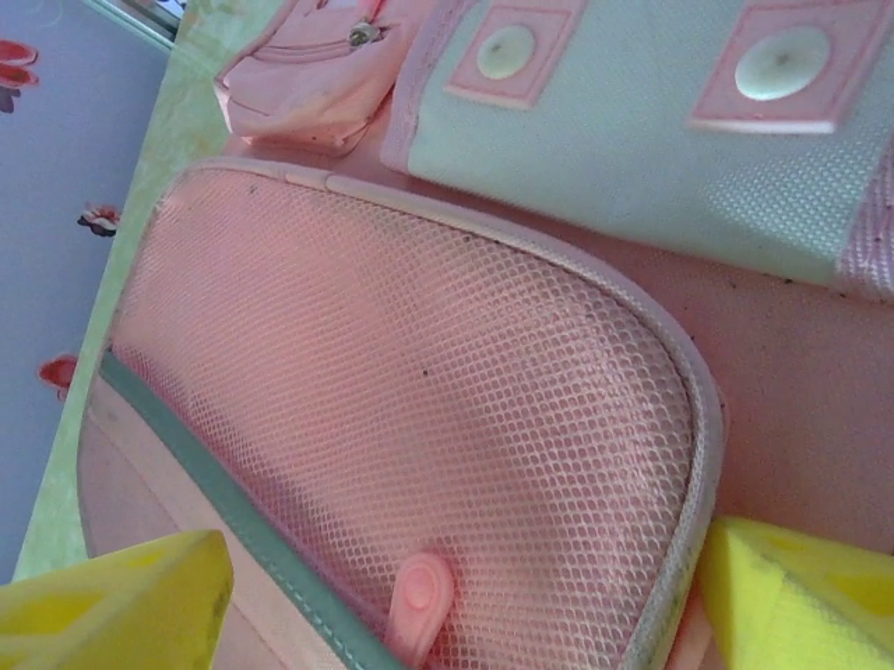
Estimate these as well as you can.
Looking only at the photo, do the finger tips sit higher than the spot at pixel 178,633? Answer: Yes.
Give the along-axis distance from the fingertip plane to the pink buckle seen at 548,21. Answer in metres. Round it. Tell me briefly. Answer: Still 0.07 m.
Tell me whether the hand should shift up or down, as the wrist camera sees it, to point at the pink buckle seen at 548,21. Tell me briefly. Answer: Up, in the image.
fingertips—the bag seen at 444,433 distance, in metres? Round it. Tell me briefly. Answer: About 0.03 m straight-line.
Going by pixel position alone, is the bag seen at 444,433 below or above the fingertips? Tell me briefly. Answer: In the photo, the bag seen at 444,433 is above the fingertips.
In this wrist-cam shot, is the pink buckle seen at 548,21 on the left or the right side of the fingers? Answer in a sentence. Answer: I'm going with right.
